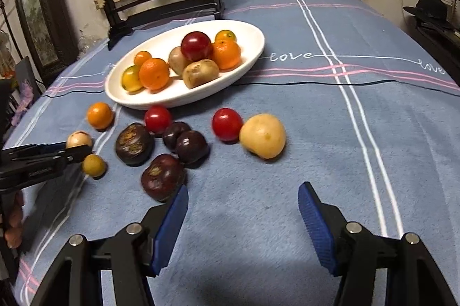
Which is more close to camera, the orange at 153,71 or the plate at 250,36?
orange
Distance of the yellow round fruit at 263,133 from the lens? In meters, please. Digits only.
0.168
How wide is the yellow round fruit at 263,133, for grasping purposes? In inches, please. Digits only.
1.5
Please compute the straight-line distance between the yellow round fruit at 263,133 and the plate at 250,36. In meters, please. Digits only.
0.217
